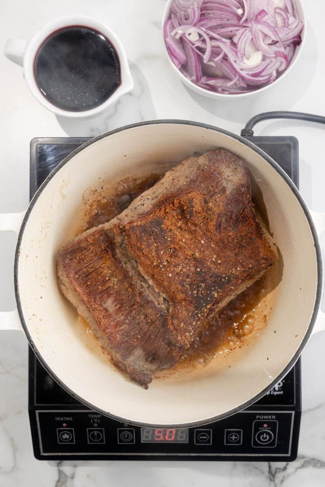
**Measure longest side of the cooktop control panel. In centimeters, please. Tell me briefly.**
Around 26.5 centimeters long.

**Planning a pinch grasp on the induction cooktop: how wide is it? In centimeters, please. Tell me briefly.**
28.8 centimeters, roughly.

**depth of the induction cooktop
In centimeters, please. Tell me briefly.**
Somewhere near 68.2 centimeters.

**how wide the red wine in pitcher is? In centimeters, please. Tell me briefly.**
8.8 centimeters wide.

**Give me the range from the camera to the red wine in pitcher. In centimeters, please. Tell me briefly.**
Depth: 67.2 centimeters.

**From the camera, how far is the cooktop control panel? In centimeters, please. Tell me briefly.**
Close to 67.9 centimeters.

